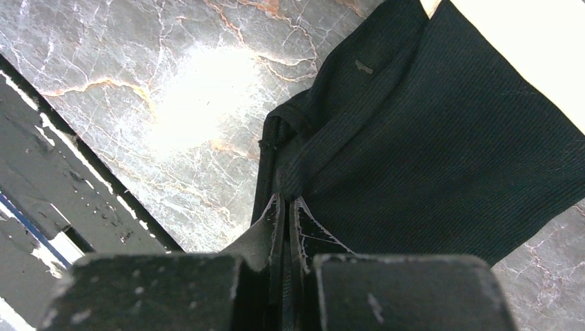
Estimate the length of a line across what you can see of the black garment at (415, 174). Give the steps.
True span ~ 14.1 cm
Endpoints: (317, 75), (499, 258)
Span in the image = sqrt((499 - 317)**2 + (258 - 75)**2) = 258 px
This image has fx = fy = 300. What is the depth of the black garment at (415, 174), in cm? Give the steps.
Depth = focal length * true span / span in the image = 300 * 14.1 / 258 = 16.4 cm
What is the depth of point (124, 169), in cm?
18.0
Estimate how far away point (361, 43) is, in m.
0.151
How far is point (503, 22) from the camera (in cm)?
13.9
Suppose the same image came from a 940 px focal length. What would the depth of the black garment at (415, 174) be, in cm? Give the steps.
Depth = focal length * true span / span in the image = 940 * 14.1 / 258 = 51.4 cm
